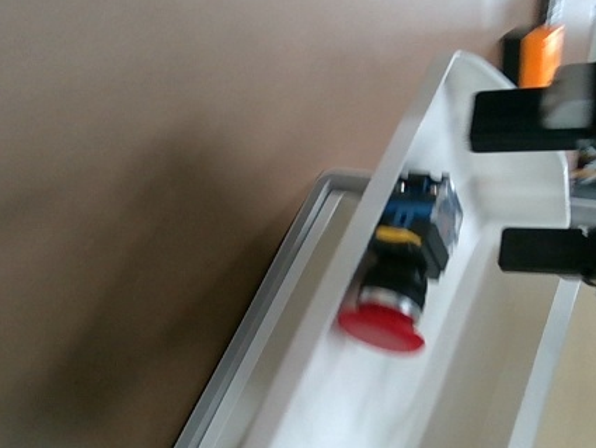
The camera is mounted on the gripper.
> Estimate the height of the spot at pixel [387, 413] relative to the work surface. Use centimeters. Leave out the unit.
14.6
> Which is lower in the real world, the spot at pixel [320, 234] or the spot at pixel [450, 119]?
spot at pixel [320, 234]
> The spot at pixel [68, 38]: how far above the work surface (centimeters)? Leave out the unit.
0.0
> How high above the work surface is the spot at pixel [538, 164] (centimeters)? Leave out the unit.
18.6
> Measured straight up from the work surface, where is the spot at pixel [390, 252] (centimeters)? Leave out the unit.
15.4
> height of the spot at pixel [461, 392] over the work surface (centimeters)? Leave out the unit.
17.3
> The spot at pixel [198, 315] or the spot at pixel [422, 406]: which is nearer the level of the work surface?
spot at pixel [198, 315]
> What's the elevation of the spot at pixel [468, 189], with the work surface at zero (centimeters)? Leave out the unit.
14.2
